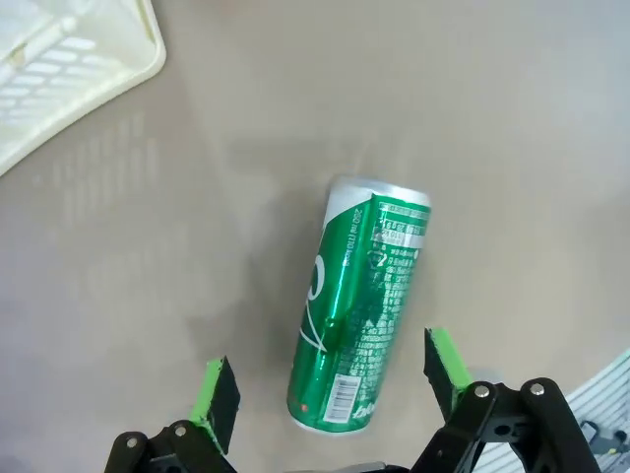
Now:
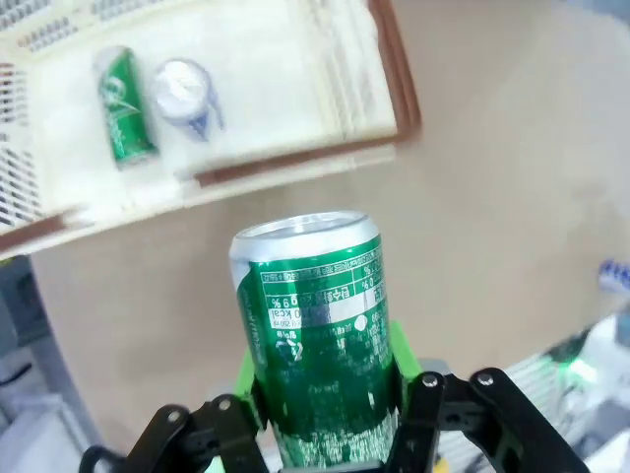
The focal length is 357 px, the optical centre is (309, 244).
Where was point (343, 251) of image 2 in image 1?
moved
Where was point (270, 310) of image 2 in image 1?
moved
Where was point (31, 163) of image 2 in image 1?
out of view
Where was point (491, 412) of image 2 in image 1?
on the gripper
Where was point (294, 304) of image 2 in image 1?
moved
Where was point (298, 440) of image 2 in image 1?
moved
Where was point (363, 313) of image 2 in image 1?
moved
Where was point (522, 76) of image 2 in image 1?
out of view
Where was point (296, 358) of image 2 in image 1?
moved
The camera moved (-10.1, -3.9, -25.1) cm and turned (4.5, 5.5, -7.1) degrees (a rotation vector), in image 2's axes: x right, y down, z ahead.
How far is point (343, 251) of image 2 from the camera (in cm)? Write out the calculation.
Same point in image 1: it moved, so can't triangulate
Estimated depth ≈ 11.8 cm
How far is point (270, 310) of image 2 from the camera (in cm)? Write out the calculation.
Same point in image 1: it moved, so can't triangulate
Estimated depth ≈ 12.2 cm
